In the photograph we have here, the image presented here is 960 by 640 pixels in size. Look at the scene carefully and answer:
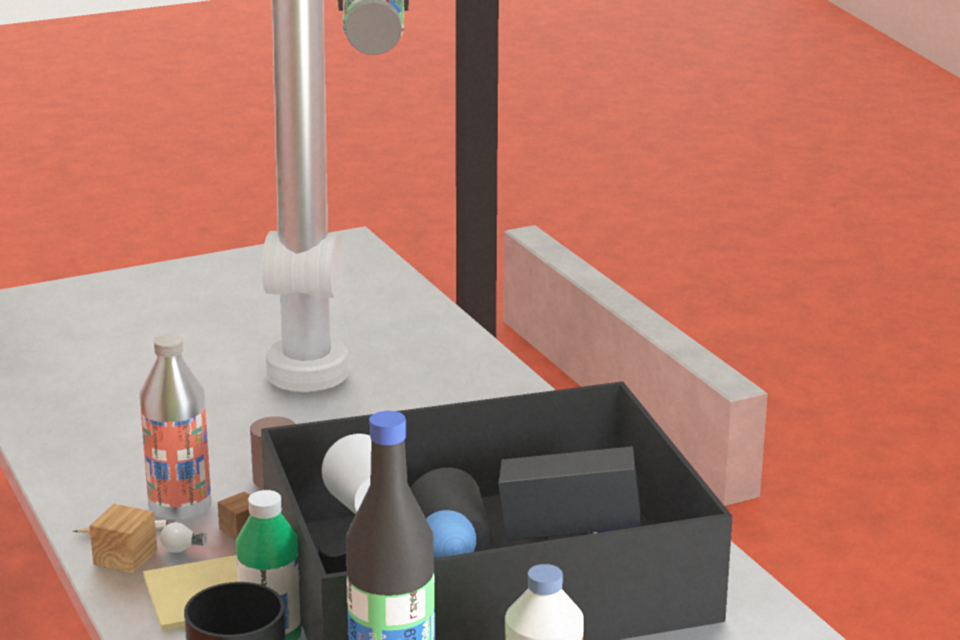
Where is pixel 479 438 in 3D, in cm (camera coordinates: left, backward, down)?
(0.1, -202.9, 12.8)

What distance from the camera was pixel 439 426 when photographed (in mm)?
2008

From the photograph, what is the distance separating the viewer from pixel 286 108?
2.181 m

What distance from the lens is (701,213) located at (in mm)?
4567

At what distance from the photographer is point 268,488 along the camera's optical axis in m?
1.951

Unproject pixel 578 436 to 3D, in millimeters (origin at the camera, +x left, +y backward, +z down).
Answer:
(-108, -2064, 128)

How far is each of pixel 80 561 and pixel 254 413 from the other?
36.2cm

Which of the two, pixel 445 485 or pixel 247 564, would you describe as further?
pixel 445 485

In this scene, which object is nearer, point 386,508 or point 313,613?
point 386,508

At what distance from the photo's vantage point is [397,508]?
1.600m

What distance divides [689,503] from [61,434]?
30.08 inches

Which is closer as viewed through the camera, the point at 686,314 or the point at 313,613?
the point at 313,613

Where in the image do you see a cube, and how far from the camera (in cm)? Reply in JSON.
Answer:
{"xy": [123, 538], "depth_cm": 190.8}

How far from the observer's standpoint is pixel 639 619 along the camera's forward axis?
71.46 inches

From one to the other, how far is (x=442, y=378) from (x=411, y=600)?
28.77 inches

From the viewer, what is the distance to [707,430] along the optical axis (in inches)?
129.46

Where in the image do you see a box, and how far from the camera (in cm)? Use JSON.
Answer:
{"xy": [569, 493], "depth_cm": 185.7}

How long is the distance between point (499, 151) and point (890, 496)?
1932mm

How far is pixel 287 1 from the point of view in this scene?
7.003ft
